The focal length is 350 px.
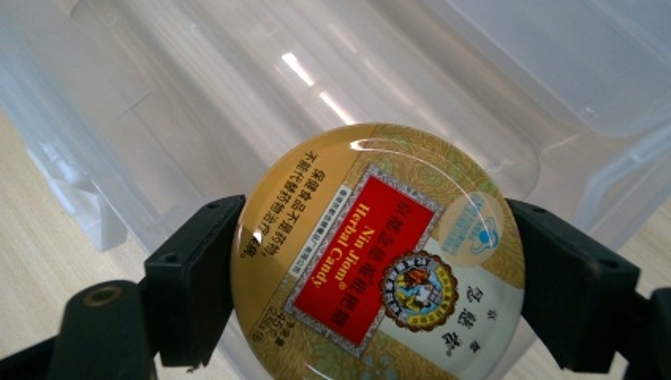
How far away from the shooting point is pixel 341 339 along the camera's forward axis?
0.07 meters

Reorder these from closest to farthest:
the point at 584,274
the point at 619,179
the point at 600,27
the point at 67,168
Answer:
the point at 584,274, the point at 67,168, the point at 619,179, the point at 600,27

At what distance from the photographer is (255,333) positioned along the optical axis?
7.5cm

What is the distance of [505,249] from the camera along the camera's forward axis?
77 millimetres

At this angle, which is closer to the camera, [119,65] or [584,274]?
[584,274]

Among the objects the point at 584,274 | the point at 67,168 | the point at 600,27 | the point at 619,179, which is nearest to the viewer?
the point at 584,274

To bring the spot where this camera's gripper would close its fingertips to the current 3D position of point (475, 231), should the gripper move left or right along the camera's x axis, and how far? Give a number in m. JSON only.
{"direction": "right", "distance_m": 0.023}

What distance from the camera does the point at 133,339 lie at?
0.167ft

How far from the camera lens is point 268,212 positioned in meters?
0.08

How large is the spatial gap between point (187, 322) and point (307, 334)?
0.03m

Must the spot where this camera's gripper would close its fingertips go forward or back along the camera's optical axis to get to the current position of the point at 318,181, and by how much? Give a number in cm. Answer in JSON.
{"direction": "back", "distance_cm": 3.3}

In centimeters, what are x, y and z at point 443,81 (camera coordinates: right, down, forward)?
(7.3, -7.2, 22.9)

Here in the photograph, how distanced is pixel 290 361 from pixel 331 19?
0.749ft

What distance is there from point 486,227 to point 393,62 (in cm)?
18.1

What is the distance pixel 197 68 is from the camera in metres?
0.23

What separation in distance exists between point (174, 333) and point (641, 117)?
0.958 ft

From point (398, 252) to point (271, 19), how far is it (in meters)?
0.22

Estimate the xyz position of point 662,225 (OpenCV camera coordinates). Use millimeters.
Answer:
(201, 22, 210)

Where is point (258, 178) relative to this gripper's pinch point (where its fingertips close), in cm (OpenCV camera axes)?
(-5.6, -1.4, 10.2)

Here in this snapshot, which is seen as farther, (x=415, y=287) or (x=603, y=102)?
(x=603, y=102)

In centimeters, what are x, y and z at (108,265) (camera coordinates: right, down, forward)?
(-13.4, 4.5, 20.3)

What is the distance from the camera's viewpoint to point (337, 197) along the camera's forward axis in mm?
79

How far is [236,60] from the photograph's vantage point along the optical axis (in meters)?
0.23

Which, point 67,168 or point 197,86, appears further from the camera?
point 197,86

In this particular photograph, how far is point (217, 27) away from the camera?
239mm

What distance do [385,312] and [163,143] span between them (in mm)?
197

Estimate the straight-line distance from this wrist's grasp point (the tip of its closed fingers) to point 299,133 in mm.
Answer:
121
